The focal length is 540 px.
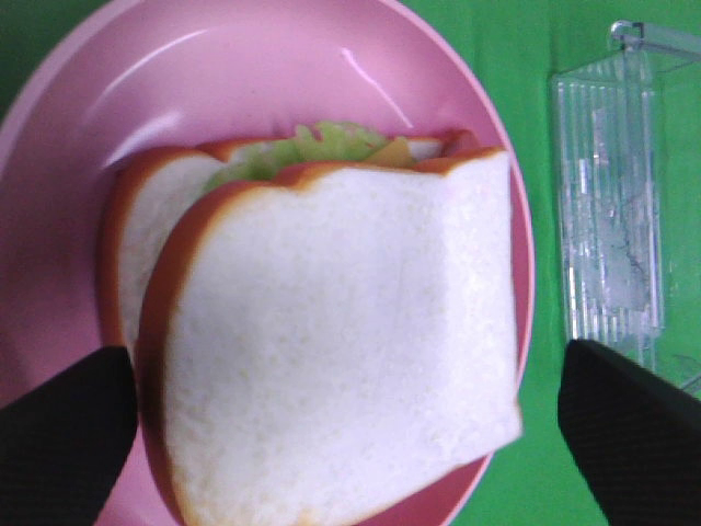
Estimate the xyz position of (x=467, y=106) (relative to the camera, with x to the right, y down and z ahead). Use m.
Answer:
(0.050, -0.056, 0.228)

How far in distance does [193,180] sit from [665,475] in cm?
13.3

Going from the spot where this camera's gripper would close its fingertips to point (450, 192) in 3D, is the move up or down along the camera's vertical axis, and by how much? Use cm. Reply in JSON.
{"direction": "up", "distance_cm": 4.6}

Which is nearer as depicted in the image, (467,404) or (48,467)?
(48,467)

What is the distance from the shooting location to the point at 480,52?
10.61 inches

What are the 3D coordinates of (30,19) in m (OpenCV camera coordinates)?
(-0.090, -0.062, 0.154)

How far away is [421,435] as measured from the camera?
0.162m

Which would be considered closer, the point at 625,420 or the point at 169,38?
the point at 625,420

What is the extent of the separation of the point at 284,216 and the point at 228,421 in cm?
4.9

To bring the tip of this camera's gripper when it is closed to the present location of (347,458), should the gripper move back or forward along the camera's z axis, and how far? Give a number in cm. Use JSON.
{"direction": "forward", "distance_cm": 2.5}

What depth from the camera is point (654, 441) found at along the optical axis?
8.9 centimetres

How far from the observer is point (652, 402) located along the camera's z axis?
9.0 cm

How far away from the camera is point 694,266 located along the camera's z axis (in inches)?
15.20

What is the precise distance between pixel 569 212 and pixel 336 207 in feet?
0.695

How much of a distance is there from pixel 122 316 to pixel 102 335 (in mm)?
13

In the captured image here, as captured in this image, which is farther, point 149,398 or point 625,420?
point 149,398

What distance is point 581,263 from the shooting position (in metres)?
0.305

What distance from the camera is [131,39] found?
147 millimetres

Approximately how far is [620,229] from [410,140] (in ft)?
0.459

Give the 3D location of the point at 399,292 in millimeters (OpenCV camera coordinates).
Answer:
(15, 15, 155)

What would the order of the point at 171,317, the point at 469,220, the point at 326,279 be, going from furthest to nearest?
the point at 469,220 → the point at 326,279 → the point at 171,317

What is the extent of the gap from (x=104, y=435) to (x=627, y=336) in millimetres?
268

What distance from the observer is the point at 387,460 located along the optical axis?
154 mm

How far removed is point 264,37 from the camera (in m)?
0.184

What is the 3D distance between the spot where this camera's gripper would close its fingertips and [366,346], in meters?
0.028

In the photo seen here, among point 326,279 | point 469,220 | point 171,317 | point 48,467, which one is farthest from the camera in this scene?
point 469,220

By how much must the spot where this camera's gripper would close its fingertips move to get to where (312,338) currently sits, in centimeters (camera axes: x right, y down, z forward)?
(-0.9, -0.6, 1.7)
